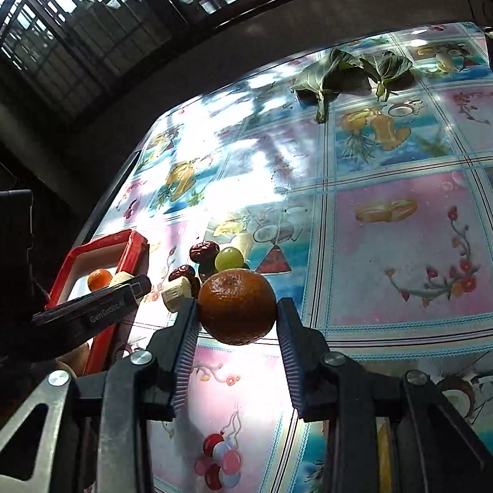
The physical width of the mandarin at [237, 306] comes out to 1.3 inches.
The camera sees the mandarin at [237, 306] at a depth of 4.3 inches.
